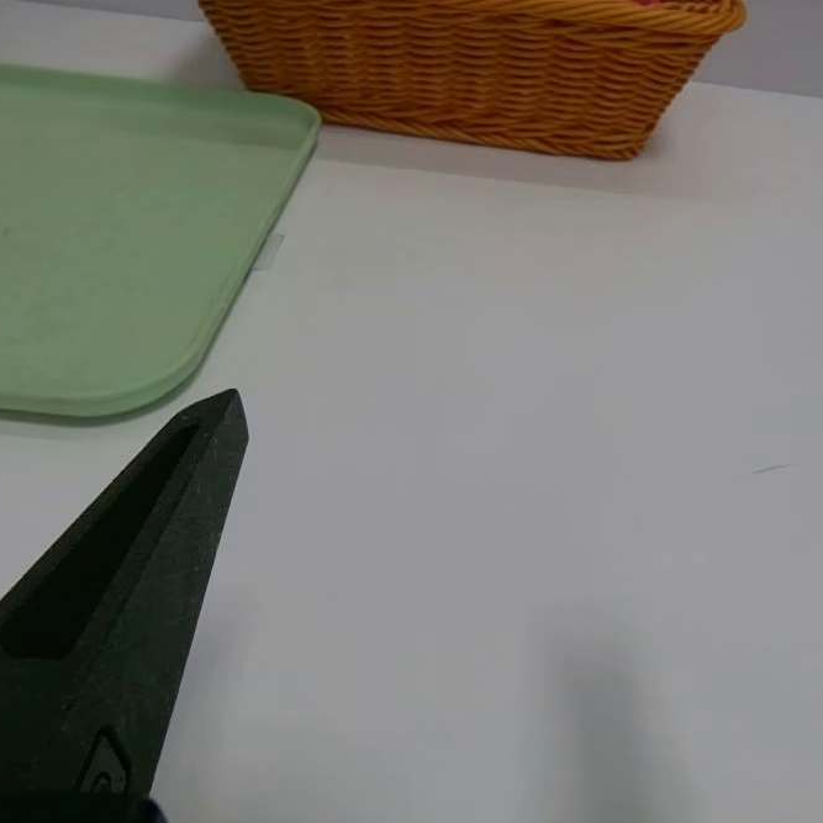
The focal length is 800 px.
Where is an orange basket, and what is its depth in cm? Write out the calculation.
Position in the image: (538, 75)
Endpoints: (243, 79), (686, 79)
Size in pixels = 686 − 243 = 443 px
Actual size ≈ 23.5 cm
Depth = focal length × actual size / size in pixels = 800 × 23.5 / 443 = 42.4 cm
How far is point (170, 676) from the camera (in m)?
0.091
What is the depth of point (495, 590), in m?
0.225
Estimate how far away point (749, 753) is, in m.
0.196
